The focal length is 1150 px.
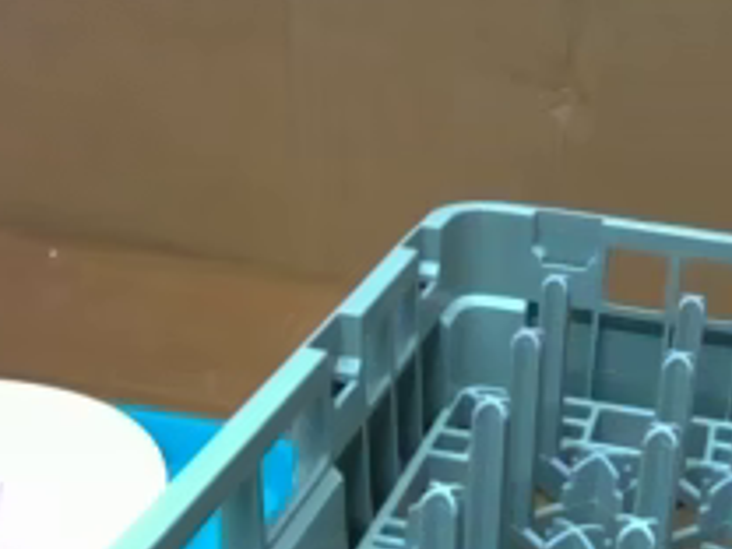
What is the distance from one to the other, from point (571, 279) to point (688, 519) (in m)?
0.114

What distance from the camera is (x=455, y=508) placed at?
30.5 cm

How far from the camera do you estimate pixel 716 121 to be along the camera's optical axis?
55.3 cm

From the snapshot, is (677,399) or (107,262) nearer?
(677,399)

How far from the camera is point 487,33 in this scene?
58.9 centimetres

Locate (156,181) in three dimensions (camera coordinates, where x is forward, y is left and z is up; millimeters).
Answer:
(701, 113, 51)

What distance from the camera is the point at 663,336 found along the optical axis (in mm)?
477

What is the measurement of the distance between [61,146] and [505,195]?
268 mm

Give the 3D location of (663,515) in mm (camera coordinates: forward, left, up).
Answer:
(385, -104, -84)

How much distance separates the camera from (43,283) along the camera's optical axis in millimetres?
675

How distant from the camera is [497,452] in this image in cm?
35.2

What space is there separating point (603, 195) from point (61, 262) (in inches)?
12.36

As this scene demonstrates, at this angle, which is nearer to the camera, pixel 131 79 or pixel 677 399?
pixel 677 399

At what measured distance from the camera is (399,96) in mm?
621

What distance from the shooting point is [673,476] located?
388 millimetres

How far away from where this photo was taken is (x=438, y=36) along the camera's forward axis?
1.971 ft

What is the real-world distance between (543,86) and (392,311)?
213 mm

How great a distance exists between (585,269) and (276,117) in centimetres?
23.7

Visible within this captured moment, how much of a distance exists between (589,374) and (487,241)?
7.5 centimetres

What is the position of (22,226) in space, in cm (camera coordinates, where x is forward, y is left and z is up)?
(75.1, 19.8, 2.6)
